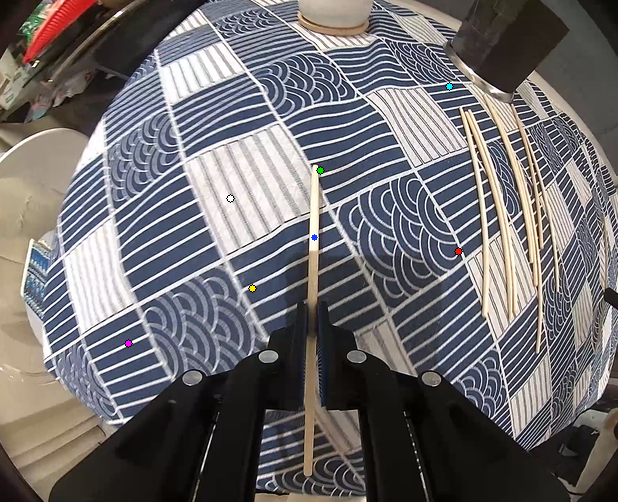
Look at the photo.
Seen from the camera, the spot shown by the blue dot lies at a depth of 12.9 centimeters.
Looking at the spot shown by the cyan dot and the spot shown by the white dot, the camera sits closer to the spot shown by the white dot.
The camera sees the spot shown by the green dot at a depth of 13.6 centimeters.
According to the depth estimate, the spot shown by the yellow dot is 12.4 centimeters from the camera.
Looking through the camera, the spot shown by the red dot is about 13.3 centimeters away.
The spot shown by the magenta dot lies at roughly 11.4 centimeters from the camera.
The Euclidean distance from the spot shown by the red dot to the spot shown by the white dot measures 14.2 centimeters.
